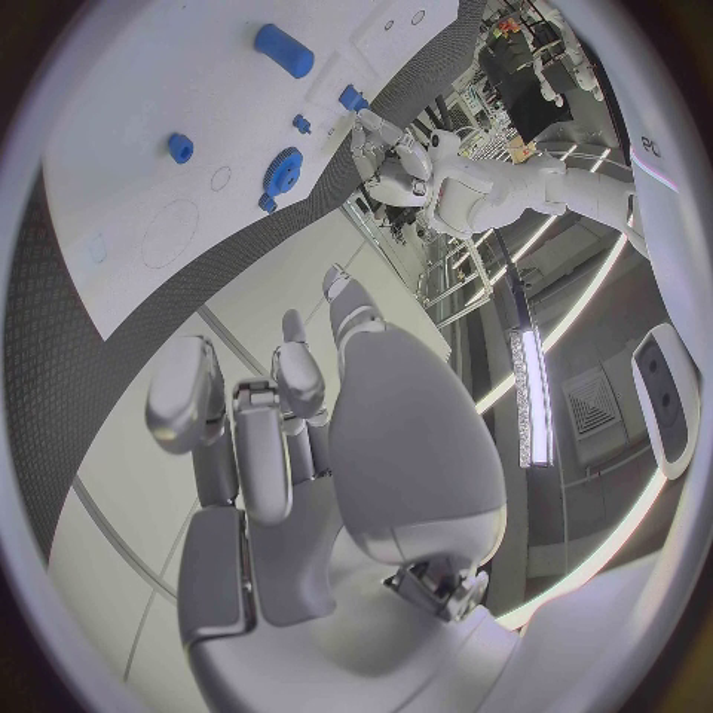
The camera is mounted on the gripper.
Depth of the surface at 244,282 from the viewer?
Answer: 94.8 centimeters
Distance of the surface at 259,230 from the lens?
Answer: 32.4 centimeters
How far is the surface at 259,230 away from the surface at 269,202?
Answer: 10.3 centimeters
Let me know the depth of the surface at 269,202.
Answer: 23.8 centimeters
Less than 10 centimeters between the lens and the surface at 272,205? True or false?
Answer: false
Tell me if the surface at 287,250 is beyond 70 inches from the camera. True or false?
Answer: false
